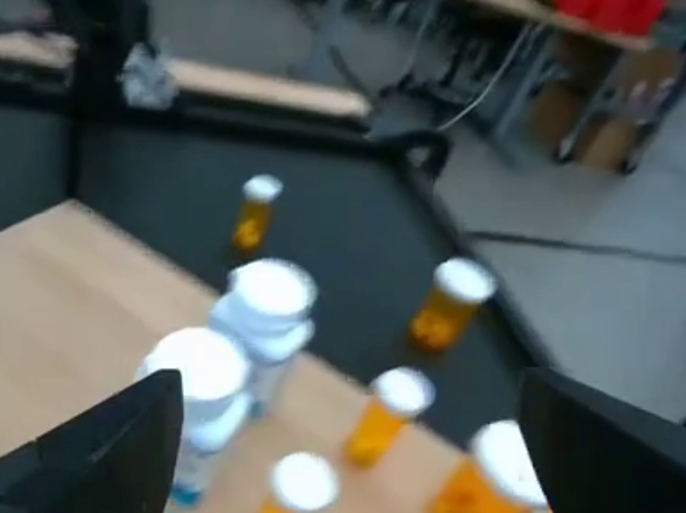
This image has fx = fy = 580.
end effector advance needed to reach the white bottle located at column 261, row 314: 16.6 centimeters.
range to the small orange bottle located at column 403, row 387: 30.0 centimeters.
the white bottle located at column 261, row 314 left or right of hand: Left.
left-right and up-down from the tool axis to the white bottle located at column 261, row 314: Left 2.7 centimeters, then down 5.5 centimeters.
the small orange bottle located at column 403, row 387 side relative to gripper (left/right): Right.
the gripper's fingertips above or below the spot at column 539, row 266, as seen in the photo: Below.
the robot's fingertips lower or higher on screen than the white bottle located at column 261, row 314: Lower.
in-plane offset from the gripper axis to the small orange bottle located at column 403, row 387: Right 4.6 centimeters, then down 9.7 centimeters.
